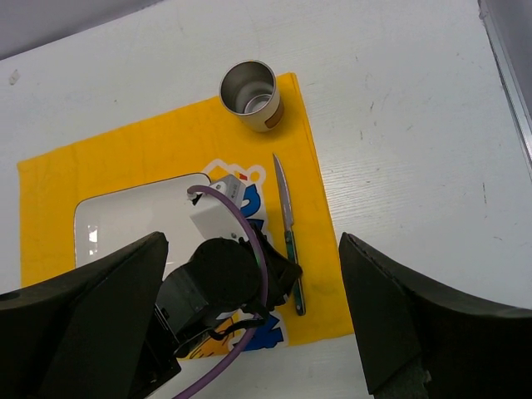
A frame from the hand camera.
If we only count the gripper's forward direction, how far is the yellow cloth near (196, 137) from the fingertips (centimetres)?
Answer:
The yellow cloth near (196, 137): 33.3 centimetres.
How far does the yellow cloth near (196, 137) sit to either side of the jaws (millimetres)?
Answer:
108 millimetres to the left, roughly.
